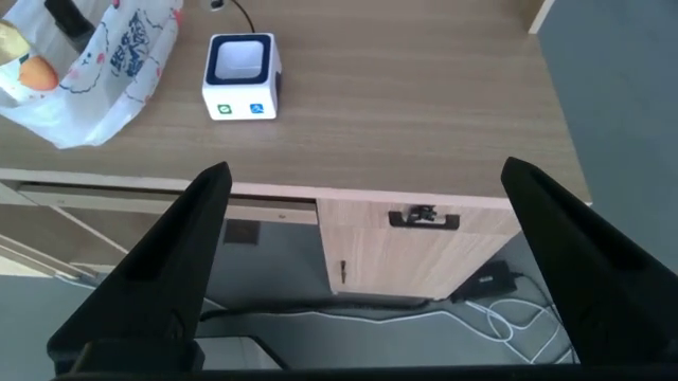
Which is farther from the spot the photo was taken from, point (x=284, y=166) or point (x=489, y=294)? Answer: Point (x=489, y=294)
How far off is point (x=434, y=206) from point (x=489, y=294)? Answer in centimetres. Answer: About 72.5 cm
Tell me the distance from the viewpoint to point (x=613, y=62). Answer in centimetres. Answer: About 164.5 cm
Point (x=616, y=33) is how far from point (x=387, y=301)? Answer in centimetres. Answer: About 186.1 cm
